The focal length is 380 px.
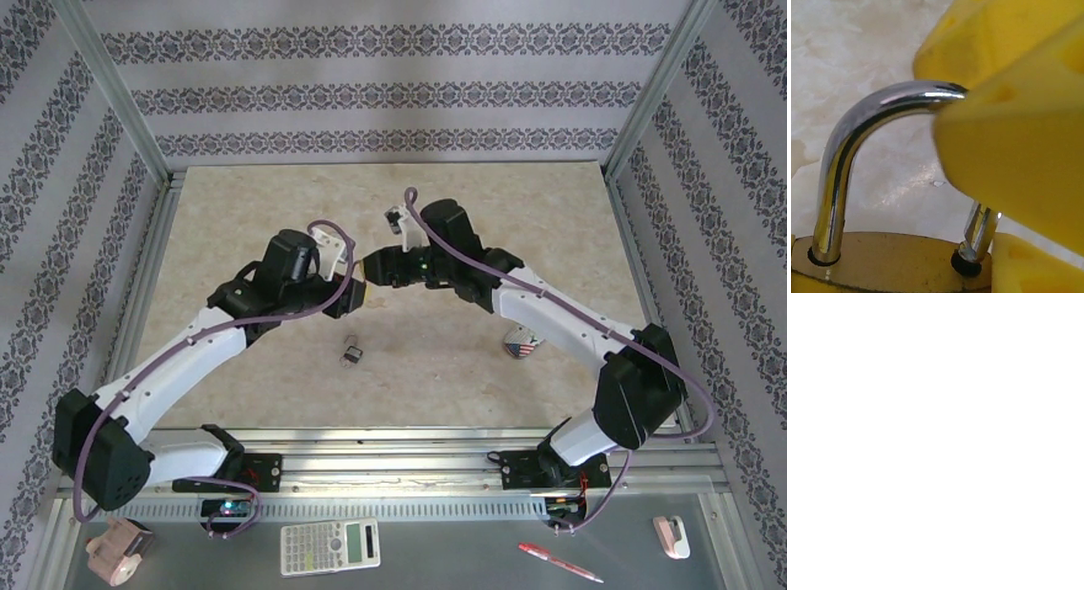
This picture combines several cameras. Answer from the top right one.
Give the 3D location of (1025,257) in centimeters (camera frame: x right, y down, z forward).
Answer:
(1.9, 2.4, 8.7)

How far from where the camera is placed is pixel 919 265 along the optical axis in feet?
0.273

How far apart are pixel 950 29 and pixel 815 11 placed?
0.949ft

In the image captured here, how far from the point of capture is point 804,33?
12.71 inches

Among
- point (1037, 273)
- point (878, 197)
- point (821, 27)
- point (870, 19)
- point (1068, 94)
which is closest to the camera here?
point (1068, 94)

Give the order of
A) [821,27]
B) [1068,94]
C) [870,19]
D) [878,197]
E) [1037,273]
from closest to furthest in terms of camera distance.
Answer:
[1068,94] → [1037,273] → [878,197] → [821,27] → [870,19]

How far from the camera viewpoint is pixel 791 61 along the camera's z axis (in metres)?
0.310

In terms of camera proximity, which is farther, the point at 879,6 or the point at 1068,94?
the point at 879,6

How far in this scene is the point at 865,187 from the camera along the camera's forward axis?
305 mm

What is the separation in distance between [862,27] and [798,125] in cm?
12.0

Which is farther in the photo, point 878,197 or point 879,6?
point 879,6

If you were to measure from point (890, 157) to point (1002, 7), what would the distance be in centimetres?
24.5

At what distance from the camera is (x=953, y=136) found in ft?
0.203

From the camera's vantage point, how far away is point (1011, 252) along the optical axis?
8.8cm

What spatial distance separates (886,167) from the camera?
318 mm

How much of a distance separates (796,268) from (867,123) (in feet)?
0.113

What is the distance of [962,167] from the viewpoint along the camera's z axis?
6.5cm

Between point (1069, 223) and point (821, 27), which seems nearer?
point (1069, 223)

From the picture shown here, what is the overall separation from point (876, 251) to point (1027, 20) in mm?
64

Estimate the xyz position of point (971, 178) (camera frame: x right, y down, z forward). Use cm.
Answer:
(0.6, 0.5, 6.5)

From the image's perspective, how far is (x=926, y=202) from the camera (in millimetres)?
324

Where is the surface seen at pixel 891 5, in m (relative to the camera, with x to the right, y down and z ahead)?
(-0.047, -0.145, 0.375)

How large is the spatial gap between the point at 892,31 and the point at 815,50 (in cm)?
8.2
